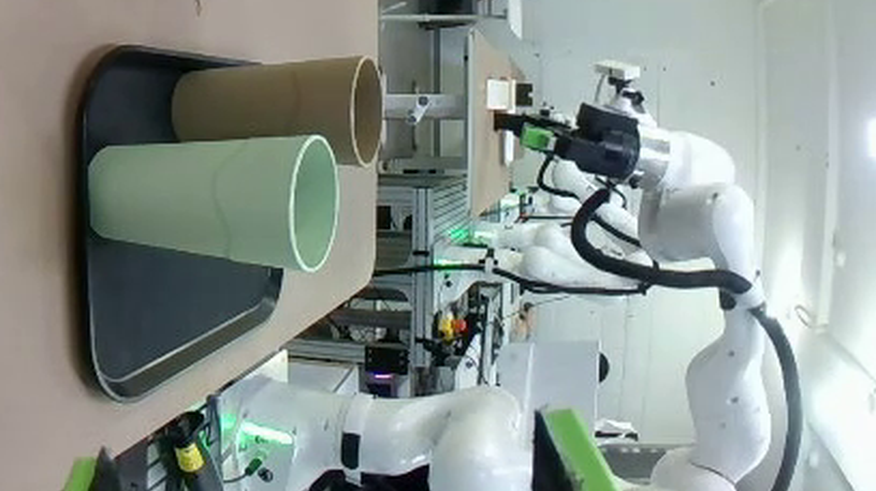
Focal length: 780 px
In the picture, is the brown-tan cup at (308, 97) further left or further right than the black tray at (164, 309)?
A: right B: left
A
Imagine sliding the brown-tan cup at (308, 97) to where the mint green cup at (254, 202) is: how far left/right, up/down and forward/back does it go, by the camera's axes?
A: right 2.4 centimeters, then up 6.8 centimeters, then back 12.9 centimeters B: left 2.4 centimeters, then up 6.8 centimeters, then back 12.9 centimeters C: left 2.4 centimeters, then down 6.8 centimeters, then back 12.9 centimeters D: right 2.4 centimeters, then down 6.8 centimeters, then back 12.9 centimeters
C
Is the mint green cup at (254, 202) too wide to fit in a gripper that opens to 12 centimeters?
A: No B: Yes
A
To reach the mint green cup at (254, 202), which vertical direction in the picture must the black tray at (164, 309) travel?
A: up B: down
A
